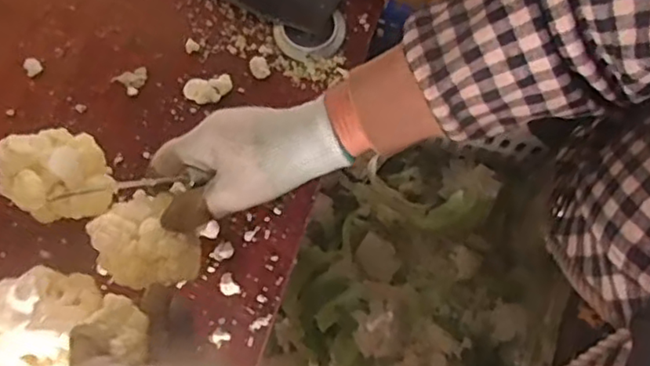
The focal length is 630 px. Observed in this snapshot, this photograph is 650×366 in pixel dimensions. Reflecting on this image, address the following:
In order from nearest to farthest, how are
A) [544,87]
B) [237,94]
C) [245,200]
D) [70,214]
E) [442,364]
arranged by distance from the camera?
1. [544,87]
2. [245,200]
3. [70,214]
4. [237,94]
5. [442,364]

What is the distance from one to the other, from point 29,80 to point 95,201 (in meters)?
0.146

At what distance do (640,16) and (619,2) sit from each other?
0.045ft

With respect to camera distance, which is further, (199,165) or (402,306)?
(402,306)

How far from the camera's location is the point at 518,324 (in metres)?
0.633

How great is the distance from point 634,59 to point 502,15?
0.255 feet

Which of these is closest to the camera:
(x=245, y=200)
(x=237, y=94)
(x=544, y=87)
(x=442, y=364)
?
(x=544, y=87)

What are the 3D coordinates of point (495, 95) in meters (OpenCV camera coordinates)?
(0.103, -0.053, 0.373)

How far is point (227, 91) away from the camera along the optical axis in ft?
1.774

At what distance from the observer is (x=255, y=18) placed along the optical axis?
561mm

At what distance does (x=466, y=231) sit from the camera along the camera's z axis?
2.256ft

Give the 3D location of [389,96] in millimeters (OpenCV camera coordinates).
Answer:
(42, -56, 402)

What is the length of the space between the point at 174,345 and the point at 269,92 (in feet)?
0.734

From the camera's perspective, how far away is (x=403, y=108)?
0.404 meters

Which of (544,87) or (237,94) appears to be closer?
(544,87)

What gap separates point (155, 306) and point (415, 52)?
0.829 ft

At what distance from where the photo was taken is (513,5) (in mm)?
350

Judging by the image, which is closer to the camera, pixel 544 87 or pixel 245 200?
pixel 544 87

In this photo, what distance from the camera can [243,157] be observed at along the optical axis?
0.411 metres

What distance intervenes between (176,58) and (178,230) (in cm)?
18.5

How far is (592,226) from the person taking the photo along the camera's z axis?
330mm

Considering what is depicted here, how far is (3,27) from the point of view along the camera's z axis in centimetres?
56.2

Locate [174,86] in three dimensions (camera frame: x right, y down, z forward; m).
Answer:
(-0.131, -0.085, 0.547)
